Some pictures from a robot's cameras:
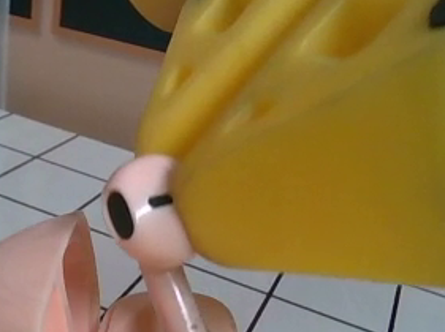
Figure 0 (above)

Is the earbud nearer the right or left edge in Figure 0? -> Left.
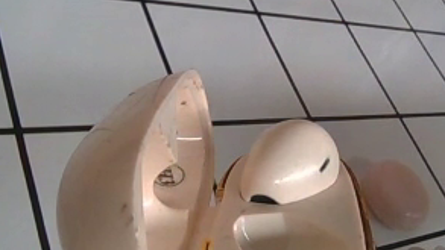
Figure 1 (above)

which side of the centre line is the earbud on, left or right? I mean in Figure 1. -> Right.
